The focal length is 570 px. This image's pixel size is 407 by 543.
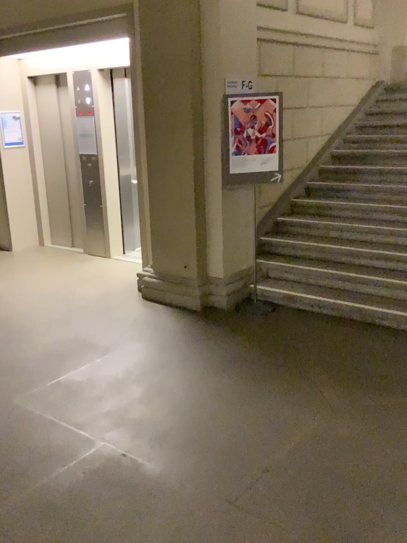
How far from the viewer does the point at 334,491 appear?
263cm

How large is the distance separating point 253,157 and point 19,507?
3144mm

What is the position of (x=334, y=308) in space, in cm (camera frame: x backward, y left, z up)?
(-479, -109, -30)

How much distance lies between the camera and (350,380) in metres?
3.64

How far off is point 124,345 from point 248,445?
1.61 m

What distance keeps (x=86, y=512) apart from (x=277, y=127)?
11.0 ft

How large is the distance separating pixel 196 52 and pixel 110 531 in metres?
3.61

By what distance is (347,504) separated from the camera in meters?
2.54

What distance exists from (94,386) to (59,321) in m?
1.30

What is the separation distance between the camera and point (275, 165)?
15.7ft

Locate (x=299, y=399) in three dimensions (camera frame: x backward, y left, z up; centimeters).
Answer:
(-343, -57, -76)

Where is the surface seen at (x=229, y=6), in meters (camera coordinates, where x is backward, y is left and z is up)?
(-4.61, -0.21, 2.16)

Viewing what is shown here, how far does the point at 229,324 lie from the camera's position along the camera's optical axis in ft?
15.4

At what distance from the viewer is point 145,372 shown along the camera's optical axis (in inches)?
152

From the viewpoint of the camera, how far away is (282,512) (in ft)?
8.19

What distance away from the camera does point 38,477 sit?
2.75 metres

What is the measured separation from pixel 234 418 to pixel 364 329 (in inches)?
64.8

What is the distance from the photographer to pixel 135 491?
2643 millimetres
